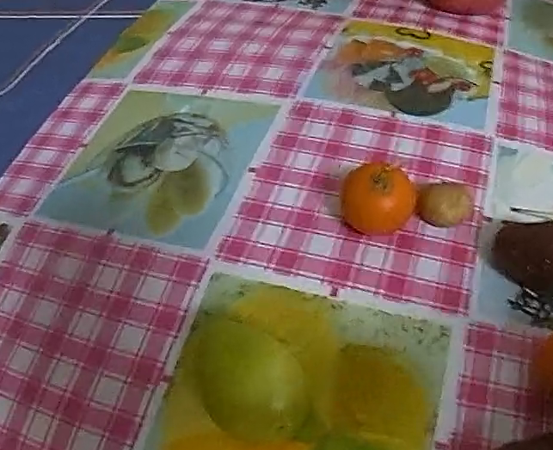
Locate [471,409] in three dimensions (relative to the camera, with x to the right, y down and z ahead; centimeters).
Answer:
(7.9, 7.6, 19.7)

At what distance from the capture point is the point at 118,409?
0.212m

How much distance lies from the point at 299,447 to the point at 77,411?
10.0 cm

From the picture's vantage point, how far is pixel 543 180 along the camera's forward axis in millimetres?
273

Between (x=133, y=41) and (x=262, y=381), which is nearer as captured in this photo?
(x=262, y=381)

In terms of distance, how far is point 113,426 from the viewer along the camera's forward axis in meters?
0.207

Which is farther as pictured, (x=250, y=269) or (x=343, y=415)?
(x=250, y=269)

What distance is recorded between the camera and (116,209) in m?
0.286

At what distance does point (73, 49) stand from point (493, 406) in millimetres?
413

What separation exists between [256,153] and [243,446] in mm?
166

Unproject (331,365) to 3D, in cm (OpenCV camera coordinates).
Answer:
(2.3, 5.9, 21.6)

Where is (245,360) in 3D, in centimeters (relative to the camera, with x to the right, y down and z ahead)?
(-1.2, 4.8, 18.4)

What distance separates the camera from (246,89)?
1.118 ft

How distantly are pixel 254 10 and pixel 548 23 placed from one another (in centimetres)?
25.4

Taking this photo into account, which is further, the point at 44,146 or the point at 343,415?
the point at 44,146

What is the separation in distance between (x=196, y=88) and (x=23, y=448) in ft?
0.793

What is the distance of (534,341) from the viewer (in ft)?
0.701

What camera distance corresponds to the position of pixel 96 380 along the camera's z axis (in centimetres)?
22.1

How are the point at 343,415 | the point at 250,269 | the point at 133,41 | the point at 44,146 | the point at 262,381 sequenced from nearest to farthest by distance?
1. the point at 262,381
2. the point at 343,415
3. the point at 250,269
4. the point at 44,146
5. the point at 133,41

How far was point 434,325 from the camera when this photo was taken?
22.4 centimetres

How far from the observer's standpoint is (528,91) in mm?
325

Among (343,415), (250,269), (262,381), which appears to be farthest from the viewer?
(250,269)

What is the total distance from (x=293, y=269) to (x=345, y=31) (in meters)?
0.219
